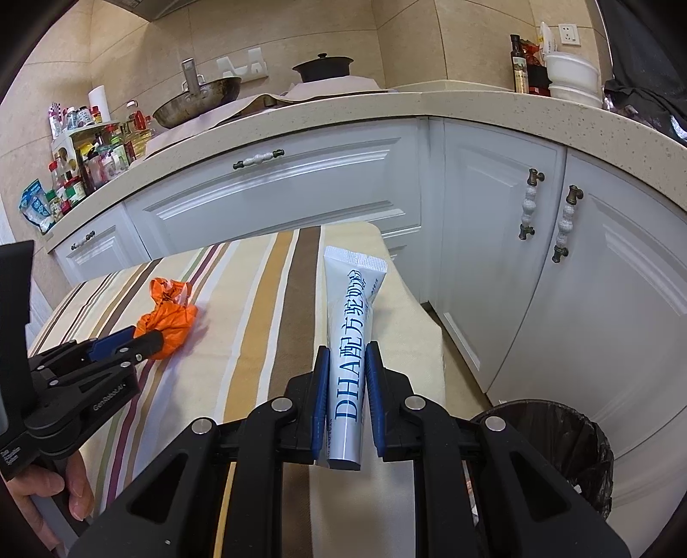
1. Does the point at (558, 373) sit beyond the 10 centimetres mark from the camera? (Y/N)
Y.
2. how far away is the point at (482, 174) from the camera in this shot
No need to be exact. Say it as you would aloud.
Forty-three centimetres.
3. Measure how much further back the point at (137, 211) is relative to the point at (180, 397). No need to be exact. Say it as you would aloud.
Thirty-three centimetres.
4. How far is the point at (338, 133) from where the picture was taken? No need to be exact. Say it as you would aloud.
Fifty-two centimetres.
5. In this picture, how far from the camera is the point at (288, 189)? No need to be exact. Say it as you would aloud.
Fifty-seven centimetres.
